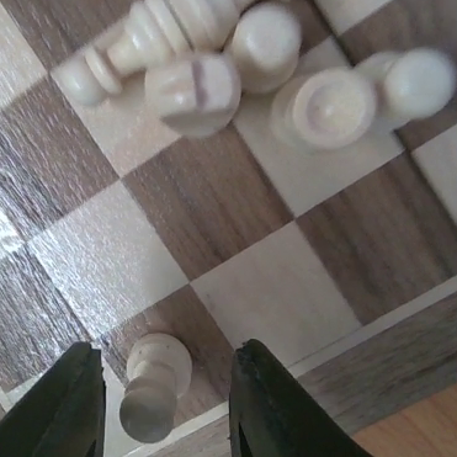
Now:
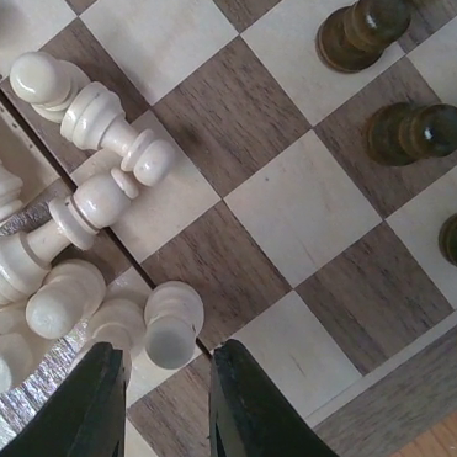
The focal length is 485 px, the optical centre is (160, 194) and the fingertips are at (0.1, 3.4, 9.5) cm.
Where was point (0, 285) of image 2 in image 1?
[188, 22]
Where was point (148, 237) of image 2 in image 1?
out of view
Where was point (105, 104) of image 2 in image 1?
out of view
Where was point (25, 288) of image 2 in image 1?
[215, 31]
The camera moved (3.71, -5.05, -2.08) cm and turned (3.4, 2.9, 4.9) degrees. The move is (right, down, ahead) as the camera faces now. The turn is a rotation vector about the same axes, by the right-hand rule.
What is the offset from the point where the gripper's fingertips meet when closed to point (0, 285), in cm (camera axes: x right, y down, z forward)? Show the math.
In image 1: (188, 22)
Lens distortion: small
With the camera's turn undone = (188, 22) rotated by (-3.4, -2.9, -4.9) degrees = (150, 53)
Disparity in y = 53 − 285 = -232 px
Pixels from centre = 53 − 194 = -141 px
Depth = (focal length × move down − pixels from centre × move ahead) ÷ disparity = (485 × (-5.05) − (-141) × (-2.08)) ÷ (-232) = (-2449.25 − 293.28) ÷ (-232) = -2742.53 ÷ (-232) = 11.8 cm
Right of the camera = (x − centre x) × depth ÷ focal length = (0 − 160) × 11.8 ÷ 485 = -3.9 cm
Down from the camera = (y − centre y) × depth ÷ focal length = (285 − 194) × 11.8 ÷ 485 = 2.2 cm
From the fingertips = (right, down, depth) − fingertips = (-3.9, 2.2, 11.8) − (0.1, 3.4, 9.5) = (-4.0, -1.2, 2.3) cm
Between the fingers? no
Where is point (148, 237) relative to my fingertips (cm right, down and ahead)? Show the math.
In image 1: out of view, so can't triangulate
Estimated depth ≈ 13.0 cm
Right of the camera = (x − centre x) × depth ÷ focal length = (148 − 160) × 13.0 ÷ 485 = -0.3 cm
Down from the camera = (y − centre y) × depth ÷ focal length = (237 − 194) × 13.0 ÷ 485 = 1.2 cm
From the fingertips = (right, down, depth) − fingertips = (-0.3, 1.2, 13.0) − (0.1, 3.4, 9.5) = (-0.4, -2.2, 3.5) cm
Between the fingers? no
